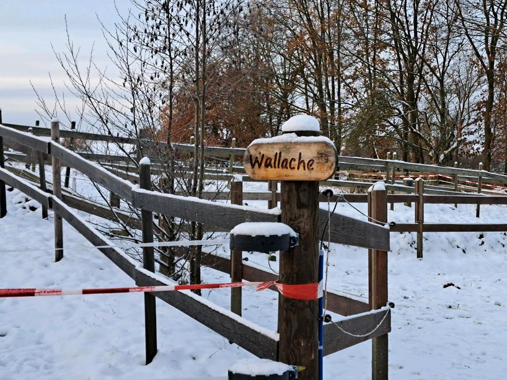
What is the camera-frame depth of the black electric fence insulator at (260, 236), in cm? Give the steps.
Opposite edges: (229, 237), (298, 237)
True size parallel to the image plane ~ 30.4 cm
Size in the image = 298 - 229 = 69 px
Focal length ~ 540 px
Depth = focal length * true size / size in the image = 540 * 30.4 / 69 = 237.9 cm
